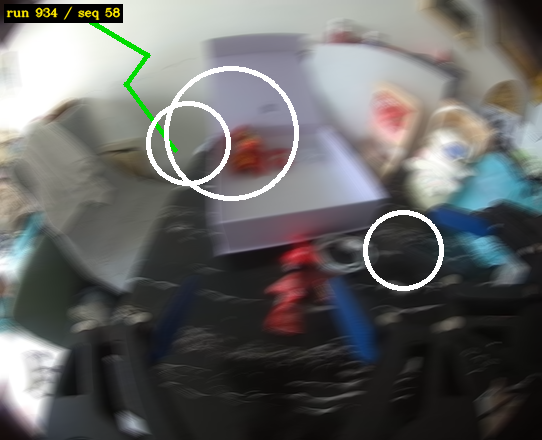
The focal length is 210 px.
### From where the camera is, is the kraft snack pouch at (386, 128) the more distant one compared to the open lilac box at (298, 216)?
yep

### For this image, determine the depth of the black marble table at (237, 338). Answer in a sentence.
The image puts the black marble table at (237, 338) at a depth of 19.2 centimeters.

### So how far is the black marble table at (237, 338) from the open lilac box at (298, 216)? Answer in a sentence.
The black marble table at (237, 338) and the open lilac box at (298, 216) sit about 15.2 centimeters from each other.

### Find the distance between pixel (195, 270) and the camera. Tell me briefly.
Pixel (195, 270) lies at roughly 24.8 centimeters from the camera.

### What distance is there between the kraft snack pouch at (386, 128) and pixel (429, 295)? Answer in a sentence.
The estimated distance from pixel (429, 295) to the kraft snack pouch at (386, 128) is 26.3 centimeters.

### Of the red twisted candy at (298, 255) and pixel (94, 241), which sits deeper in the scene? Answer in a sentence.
Looking at the red twisted candy at (298, 255) and pixel (94, 241), the one further back is pixel (94, 241).

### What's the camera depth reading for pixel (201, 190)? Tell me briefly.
Measured from the camera, pixel (201, 190) is 34.8 centimeters away.

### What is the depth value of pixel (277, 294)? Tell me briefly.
Measured from the camera, pixel (277, 294) is 22.6 centimeters away.

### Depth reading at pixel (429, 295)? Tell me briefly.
Pixel (429, 295) is at a depth of 20.2 centimeters.

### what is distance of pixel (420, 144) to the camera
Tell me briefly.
The depth of pixel (420, 144) is 32.5 centimeters.

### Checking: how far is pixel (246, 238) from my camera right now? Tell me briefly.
Pixel (246, 238) appears at a camera distance of 24.7 centimeters.

